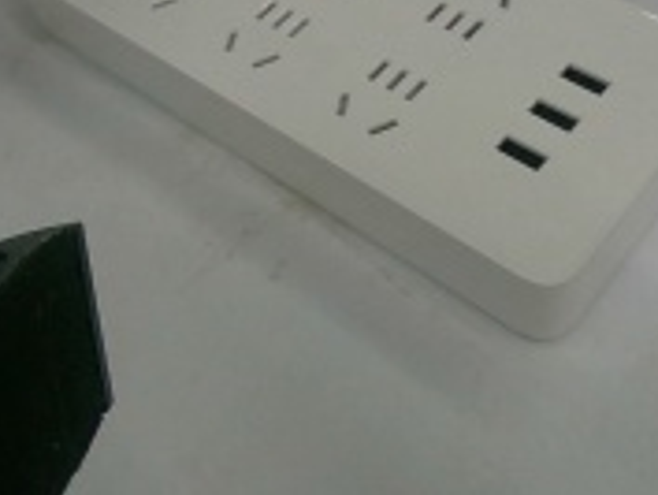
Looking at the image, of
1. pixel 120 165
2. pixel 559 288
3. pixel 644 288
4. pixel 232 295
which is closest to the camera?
pixel 559 288

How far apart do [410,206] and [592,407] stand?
0.07m

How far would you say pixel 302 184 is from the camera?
229 millimetres

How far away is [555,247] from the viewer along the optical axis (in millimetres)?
180

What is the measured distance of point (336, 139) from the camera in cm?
20.8

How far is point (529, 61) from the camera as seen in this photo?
20.9cm

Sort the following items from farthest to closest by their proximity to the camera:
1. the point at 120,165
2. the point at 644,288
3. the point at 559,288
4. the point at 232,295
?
the point at 120,165 > the point at 232,295 > the point at 644,288 > the point at 559,288

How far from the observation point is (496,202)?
189 mm

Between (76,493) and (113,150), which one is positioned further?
(113,150)

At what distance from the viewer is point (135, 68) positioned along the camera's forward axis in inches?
10.08

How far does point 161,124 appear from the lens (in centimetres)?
26.3

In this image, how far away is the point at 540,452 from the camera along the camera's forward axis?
185 millimetres

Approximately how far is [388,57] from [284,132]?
3.5 cm

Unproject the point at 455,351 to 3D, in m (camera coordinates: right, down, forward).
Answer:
(0.032, 0.027, 0.203)

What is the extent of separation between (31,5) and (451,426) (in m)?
0.22

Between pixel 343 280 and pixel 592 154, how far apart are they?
73mm

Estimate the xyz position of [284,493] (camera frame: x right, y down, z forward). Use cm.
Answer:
(-1.0, 5.9, 19.2)

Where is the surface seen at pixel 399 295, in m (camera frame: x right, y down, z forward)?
(0.019, 0.013, 0.214)

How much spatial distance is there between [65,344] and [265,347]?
12.3cm

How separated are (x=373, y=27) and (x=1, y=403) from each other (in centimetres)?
17.1

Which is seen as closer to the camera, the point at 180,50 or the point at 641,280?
the point at 641,280

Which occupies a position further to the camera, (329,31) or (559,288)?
(329,31)

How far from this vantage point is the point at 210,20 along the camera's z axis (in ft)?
0.79
